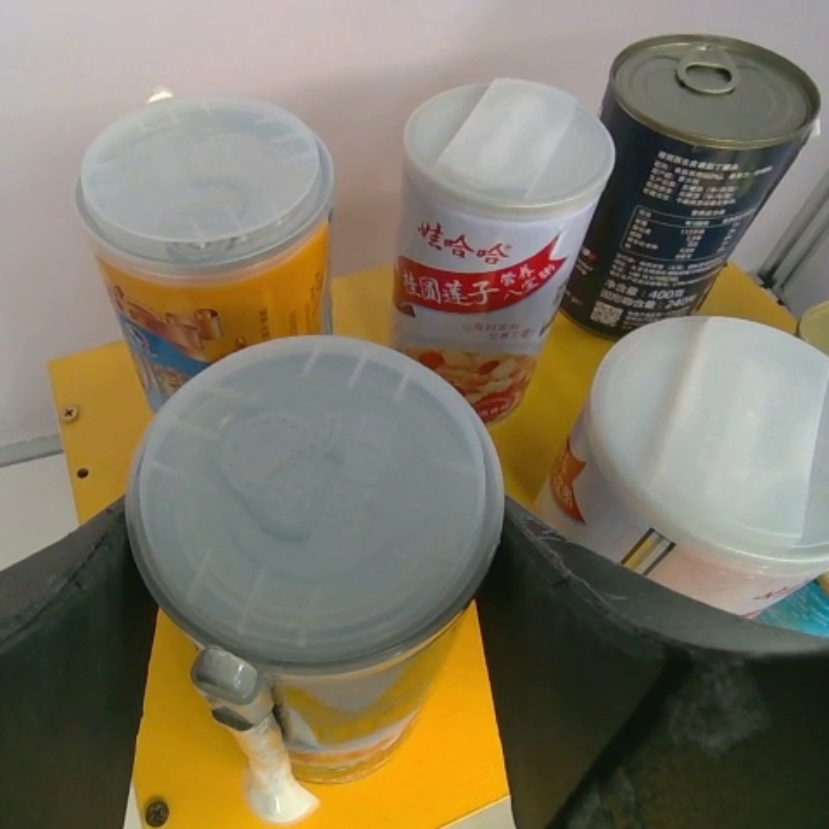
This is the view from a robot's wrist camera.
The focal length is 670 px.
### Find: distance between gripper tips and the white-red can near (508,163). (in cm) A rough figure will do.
approx. 12 cm

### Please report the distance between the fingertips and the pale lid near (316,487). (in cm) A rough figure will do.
approx. 3 cm

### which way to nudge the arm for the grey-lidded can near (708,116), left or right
right

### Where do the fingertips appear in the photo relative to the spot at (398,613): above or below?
above

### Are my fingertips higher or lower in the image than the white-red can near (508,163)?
lower

